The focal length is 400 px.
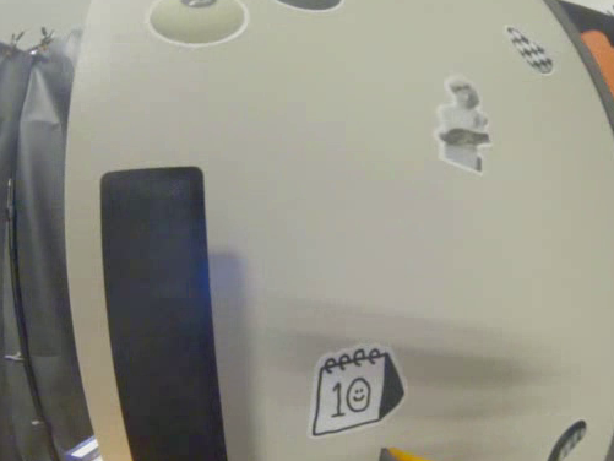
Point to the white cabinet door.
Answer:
(365,251)

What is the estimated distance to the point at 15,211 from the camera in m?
0.751

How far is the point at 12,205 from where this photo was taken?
751 millimetres

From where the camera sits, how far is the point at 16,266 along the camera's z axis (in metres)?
0.726

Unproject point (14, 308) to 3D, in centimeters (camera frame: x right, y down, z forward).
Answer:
(-64.9, 16.6, 70.6)

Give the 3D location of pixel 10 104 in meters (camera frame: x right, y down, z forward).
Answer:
(-0.724, -0.416, 0.771)

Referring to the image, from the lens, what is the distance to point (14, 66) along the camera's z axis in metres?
0.776

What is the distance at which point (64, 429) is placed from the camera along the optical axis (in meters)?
0.667

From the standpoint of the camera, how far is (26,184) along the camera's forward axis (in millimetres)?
764

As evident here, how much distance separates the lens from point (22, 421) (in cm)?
64.3

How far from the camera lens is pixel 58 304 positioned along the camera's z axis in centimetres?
71.8
